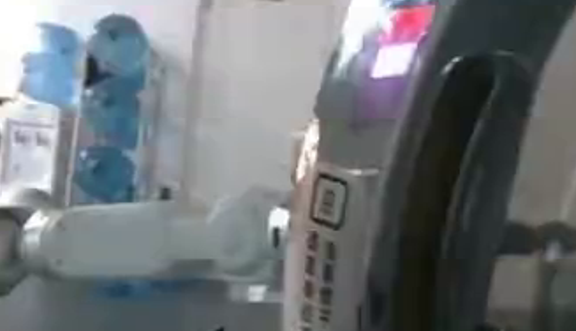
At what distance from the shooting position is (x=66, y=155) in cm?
306.2

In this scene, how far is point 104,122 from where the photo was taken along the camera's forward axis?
10.146ft

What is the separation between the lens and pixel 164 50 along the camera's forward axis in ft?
11.691

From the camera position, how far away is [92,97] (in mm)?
3096

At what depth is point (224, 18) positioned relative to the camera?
356.4cm

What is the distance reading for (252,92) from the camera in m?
3.529

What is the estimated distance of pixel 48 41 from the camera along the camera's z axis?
3.194m

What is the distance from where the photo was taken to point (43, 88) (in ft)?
10.422
